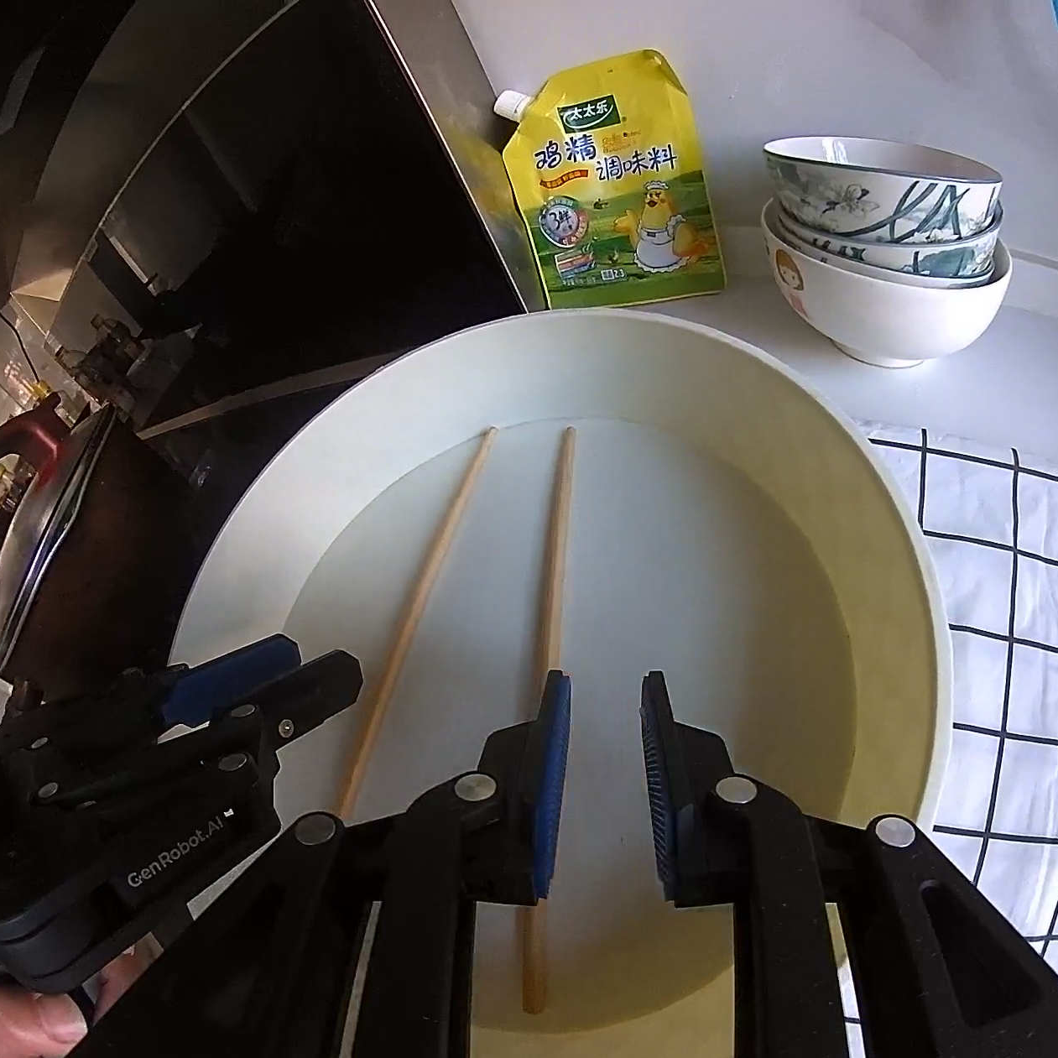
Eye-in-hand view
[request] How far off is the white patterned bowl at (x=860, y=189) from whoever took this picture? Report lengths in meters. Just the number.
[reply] 0.14
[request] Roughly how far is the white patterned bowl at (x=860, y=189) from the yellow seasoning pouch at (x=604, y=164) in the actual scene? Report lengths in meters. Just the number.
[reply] 0.18
